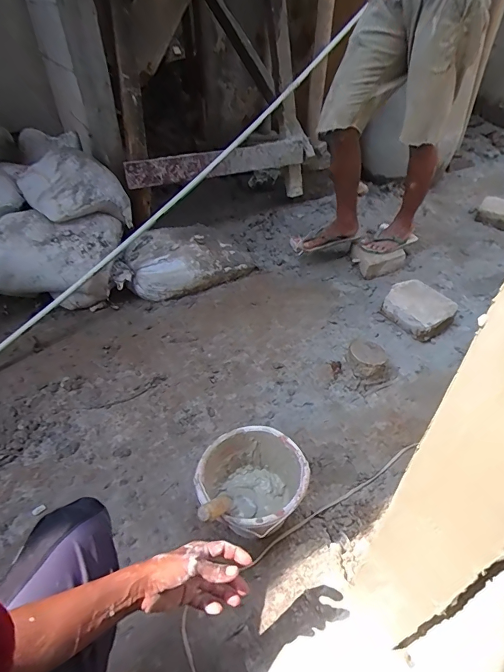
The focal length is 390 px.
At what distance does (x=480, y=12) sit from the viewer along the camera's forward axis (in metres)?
1.02

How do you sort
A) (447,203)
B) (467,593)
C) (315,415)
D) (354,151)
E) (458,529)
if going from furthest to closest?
(447,203) > (354,151) > (315,415) > (467,593) > (458,529)

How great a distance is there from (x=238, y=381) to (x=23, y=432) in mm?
634

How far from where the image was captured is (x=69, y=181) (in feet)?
4.80

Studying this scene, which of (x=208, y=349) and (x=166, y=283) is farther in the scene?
(x=166, y=283)

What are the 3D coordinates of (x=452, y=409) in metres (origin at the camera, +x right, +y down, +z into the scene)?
(0.189, 0.069, 0.369)

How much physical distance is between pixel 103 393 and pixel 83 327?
320 millimetres

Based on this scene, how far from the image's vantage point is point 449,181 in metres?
2.27

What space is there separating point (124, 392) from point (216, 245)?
0.71 meters

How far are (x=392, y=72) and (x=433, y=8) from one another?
0.570 feet

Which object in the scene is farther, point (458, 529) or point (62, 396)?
point (62, 396)

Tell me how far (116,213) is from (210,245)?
382mm

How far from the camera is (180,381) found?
4.093 feet

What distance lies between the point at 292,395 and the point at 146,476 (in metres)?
0.48

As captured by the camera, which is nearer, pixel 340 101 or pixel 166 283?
pixel 340 101

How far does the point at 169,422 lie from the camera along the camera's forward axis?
114.4cm

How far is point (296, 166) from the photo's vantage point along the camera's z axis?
185.5cm

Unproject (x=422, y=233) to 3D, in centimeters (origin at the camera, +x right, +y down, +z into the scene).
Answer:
(80.0, -48.1, 183.6)

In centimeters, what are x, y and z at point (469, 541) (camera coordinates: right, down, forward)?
(22.9, 21.7, 41.3)

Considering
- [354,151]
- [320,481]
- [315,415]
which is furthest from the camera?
[354,151]

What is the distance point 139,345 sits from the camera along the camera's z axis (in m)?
1.37

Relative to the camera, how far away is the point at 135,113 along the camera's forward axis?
1.43 m

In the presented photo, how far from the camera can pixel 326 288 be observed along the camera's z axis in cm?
160.4
